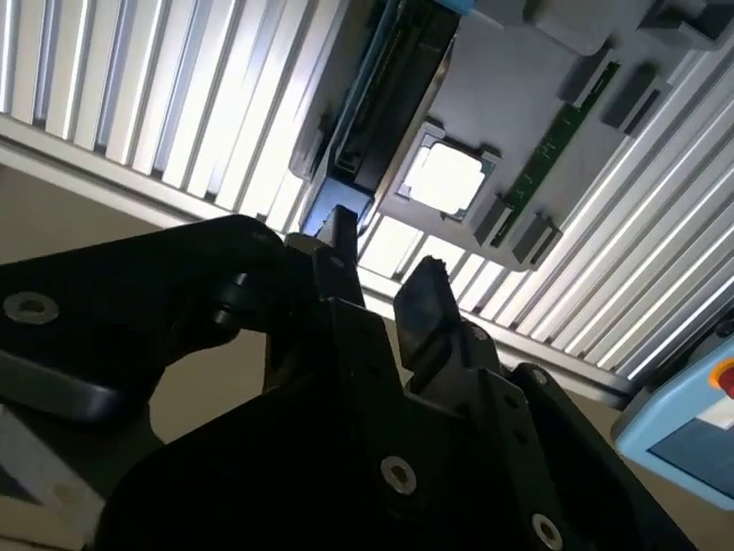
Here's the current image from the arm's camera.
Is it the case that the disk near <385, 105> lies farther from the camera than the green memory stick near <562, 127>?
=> no
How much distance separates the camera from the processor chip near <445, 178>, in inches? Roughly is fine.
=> The processor chip near <445, 178> sits about 12in away.
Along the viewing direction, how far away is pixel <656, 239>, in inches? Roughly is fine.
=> The camera is 14in from pixel <656, 239>.
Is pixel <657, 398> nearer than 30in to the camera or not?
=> yes
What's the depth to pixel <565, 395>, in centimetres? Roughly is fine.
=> That's 11cm.
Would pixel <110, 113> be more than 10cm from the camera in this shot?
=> yes
